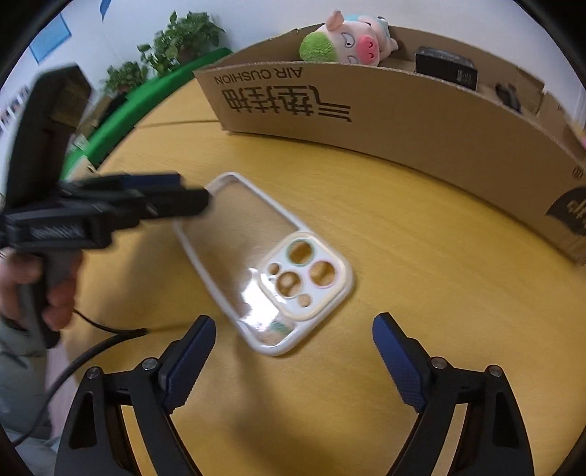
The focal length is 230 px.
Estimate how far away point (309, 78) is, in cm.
12.2
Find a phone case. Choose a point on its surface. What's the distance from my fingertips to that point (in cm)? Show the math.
Where the fingertips would meet: at (293, 313), depth ≈ 12.9 cm
Phone case: at (275, 278), depth ≈ 13.9 cm
Ahead = object depth − fingertip depth = 13.9 − 12.9 = 1.0 cm
Right of the fingertips ≈ -1.1 cm
Down from the fingertips ≈ -2.0 cm
Distance = √(ahead² + right² + down²) = √(1.0² + (-1.1)² + (-2.0)²) = 2.5 cm
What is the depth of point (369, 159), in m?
0.170
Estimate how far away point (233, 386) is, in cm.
11.9
